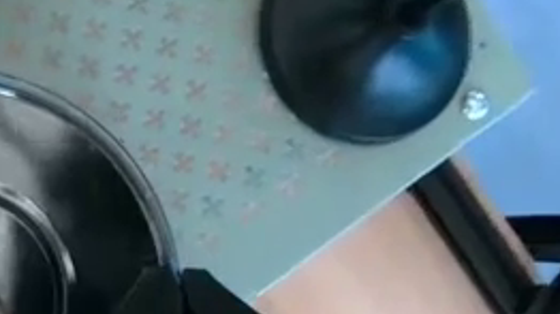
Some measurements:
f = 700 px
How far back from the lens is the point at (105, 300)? About 12.0 cm.
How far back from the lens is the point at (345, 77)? About 21.5 cm.
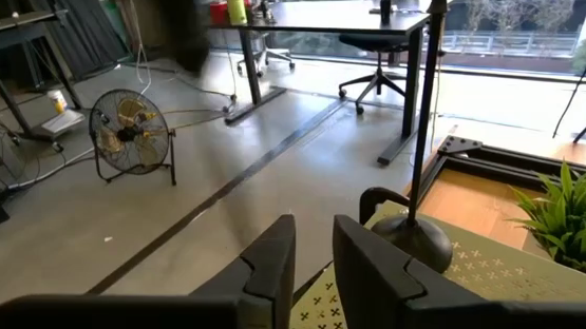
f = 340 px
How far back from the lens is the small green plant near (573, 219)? About 32.2 cm.
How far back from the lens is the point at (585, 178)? About 34.2 cm.
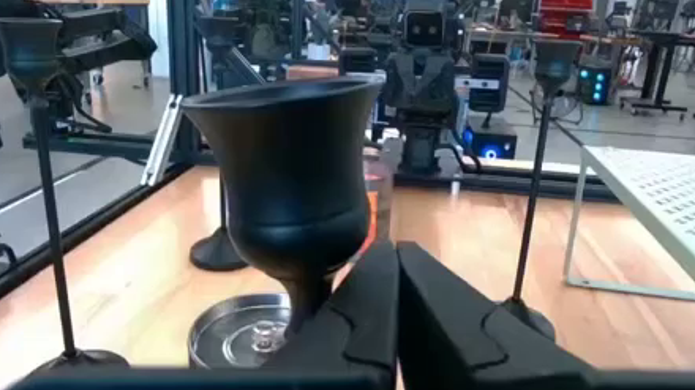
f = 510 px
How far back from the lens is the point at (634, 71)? About 460.6 cm.
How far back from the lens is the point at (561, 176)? About 78.3 cm.
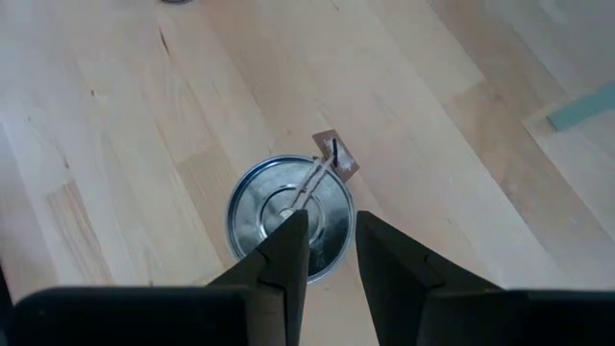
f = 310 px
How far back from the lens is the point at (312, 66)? About 29.4 cm.
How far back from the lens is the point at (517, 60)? About 27.5 cm.
